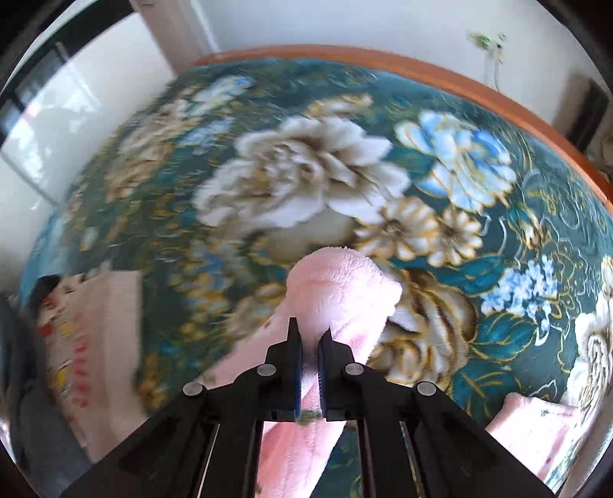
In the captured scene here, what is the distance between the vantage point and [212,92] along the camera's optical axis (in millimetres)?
504

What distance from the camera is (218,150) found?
36.5 cm

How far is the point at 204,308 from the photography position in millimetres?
256

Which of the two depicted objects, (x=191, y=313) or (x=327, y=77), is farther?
(x=327, y=77)

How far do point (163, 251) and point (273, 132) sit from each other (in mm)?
261

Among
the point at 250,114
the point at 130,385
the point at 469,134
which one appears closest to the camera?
the point at 130,385

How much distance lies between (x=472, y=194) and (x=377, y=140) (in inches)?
6.12

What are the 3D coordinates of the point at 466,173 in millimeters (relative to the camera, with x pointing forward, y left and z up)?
(250, -220, 122)

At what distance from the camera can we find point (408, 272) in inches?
8.80

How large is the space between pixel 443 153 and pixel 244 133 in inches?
13.12

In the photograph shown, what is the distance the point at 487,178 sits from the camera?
240 millimetres

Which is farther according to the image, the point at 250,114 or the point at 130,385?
the point at 250,114

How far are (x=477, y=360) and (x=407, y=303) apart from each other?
0.101 metres

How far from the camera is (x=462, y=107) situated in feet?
0.990

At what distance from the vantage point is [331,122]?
0.333 m

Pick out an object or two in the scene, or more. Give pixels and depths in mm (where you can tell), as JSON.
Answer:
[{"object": "floral teal blanket", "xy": [479, 230], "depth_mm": 220}, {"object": "fluffy pink garment", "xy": [337, 295]}]

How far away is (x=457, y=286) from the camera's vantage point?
0.206 m

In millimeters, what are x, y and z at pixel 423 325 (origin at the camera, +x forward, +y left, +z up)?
(202, -115, -61)
